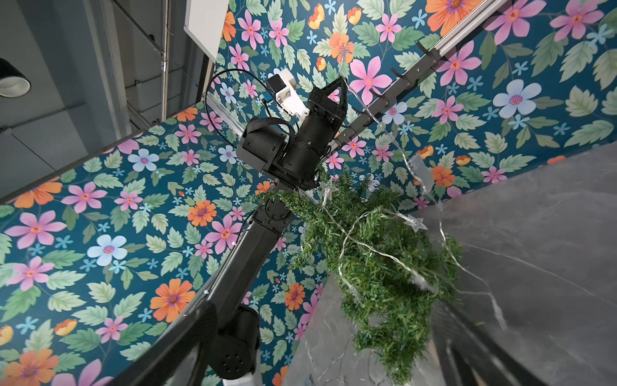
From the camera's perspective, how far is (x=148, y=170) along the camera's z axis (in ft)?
2.606

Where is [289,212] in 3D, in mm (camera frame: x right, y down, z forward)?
(-43, 34, 323)

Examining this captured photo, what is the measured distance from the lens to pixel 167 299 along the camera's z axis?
2.301 ft

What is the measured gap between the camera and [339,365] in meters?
0.608

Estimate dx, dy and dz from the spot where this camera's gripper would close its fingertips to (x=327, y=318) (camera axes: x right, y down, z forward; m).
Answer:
(0.033, 0.395, 0.693)

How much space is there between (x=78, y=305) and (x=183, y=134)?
607mm

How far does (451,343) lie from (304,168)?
0.903ft

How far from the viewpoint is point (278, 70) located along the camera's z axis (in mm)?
756

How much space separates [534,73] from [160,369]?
722 millimetres

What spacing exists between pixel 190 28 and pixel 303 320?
1.315 m

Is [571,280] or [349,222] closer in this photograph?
[349,222]

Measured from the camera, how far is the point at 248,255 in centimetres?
32.8

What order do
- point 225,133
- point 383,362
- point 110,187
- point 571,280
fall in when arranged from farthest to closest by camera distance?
point 225,133 > point 110,187 > point 571,280 > point 383,362

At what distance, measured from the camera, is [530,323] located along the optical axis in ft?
1.207

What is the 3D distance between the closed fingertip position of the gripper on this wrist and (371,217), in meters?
0.217

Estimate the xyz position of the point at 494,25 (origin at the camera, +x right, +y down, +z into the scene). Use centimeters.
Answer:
(37.3, -32.1, 45.6)

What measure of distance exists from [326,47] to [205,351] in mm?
710

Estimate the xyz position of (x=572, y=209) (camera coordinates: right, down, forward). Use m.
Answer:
(0.516, 0.041, 0.436)

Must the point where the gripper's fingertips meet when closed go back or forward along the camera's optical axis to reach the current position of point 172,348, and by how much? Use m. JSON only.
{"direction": "back", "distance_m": 0.022}

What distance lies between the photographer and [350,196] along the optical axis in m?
0.562

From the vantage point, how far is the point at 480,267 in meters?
0.499

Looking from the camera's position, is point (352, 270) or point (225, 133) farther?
point (225, 133)

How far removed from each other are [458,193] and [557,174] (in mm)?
247

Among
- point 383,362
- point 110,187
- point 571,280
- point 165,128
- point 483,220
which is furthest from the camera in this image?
point 165,128

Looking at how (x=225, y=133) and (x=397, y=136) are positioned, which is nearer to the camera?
(x=397, y=136)

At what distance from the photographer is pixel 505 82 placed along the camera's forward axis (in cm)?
50.4

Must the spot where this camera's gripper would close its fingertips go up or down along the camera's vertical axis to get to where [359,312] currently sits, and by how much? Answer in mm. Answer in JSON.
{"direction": "down", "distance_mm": 123}
